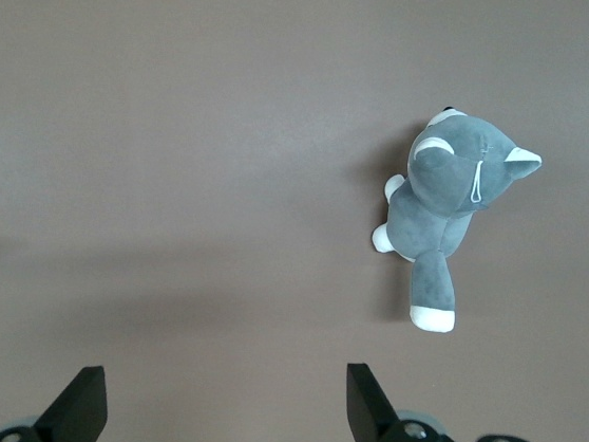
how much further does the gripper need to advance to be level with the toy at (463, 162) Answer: 29 cm
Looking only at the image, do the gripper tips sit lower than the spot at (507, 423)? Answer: no
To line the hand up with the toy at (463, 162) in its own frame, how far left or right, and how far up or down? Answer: 24 cm to the right; 9 cm up
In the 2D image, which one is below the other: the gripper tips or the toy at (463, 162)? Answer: the gripper tips
